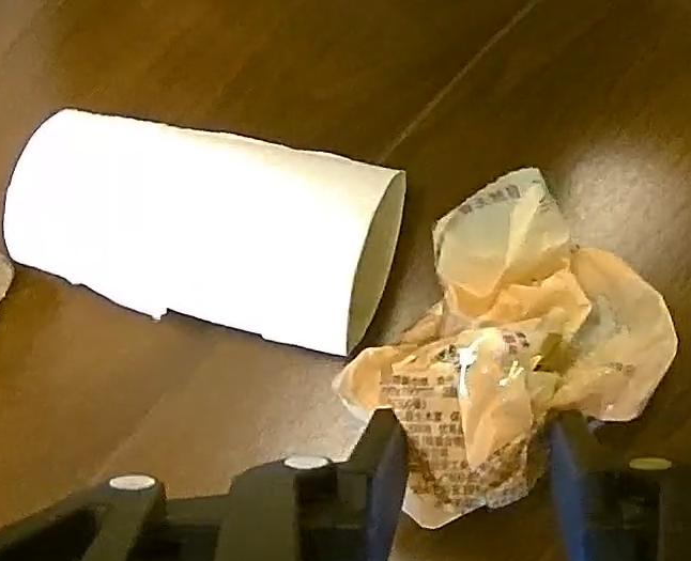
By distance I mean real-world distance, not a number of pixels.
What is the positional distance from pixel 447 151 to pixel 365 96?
3.0 cm

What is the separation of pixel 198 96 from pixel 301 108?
0.035 meters

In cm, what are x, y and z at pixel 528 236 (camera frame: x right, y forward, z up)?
(3.5, 14.9, 0.8)

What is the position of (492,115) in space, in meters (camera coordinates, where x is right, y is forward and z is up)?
(0.040, 0.211, 0.045)

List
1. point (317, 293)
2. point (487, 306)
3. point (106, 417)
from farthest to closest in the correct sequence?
1. point (106, 417)
2. point (317, 293)
3. point (487, 306)

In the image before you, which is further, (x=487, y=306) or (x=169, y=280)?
(x=169, y=280)

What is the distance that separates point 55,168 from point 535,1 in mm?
147

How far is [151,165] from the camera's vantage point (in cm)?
20.5

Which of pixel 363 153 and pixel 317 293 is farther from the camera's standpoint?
pixel 363 153

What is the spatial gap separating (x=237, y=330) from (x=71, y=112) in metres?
0.086

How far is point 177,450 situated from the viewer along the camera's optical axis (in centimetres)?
20.9

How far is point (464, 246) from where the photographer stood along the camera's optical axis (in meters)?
0.152

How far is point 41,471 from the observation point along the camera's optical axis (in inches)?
8.64

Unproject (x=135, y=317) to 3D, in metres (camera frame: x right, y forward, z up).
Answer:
(-0.061, 0.223, -0.011)

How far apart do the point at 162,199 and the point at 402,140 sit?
0.222ft

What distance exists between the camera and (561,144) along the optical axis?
0.671ft

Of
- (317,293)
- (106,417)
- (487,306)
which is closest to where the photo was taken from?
(487,306)

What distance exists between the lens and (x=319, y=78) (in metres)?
0.229

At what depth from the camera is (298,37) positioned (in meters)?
0.234

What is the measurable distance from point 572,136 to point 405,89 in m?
0.050

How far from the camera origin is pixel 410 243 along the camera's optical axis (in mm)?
208

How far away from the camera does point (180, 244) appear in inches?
7.75

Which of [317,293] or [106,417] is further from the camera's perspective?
[106,417]
